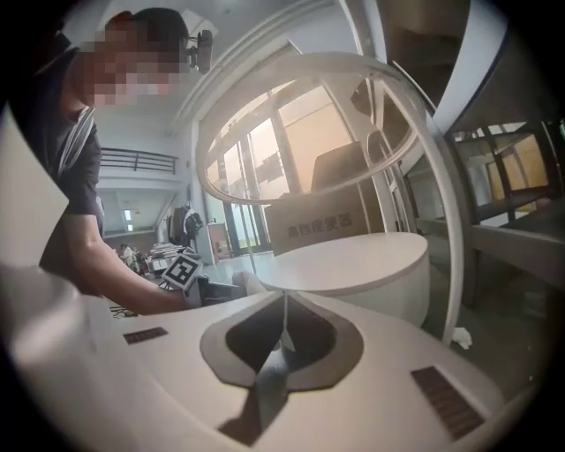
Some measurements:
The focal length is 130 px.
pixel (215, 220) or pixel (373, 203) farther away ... pixel (215, 220)
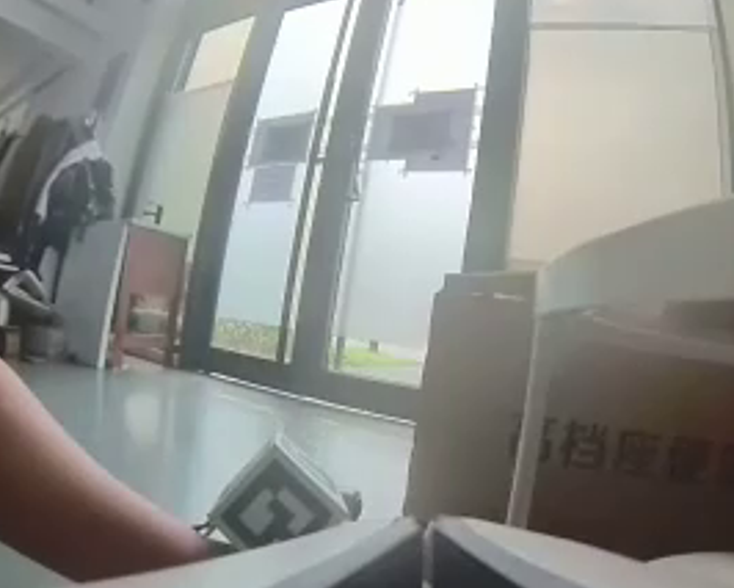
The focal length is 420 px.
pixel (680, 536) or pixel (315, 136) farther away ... pixel (315, 136)
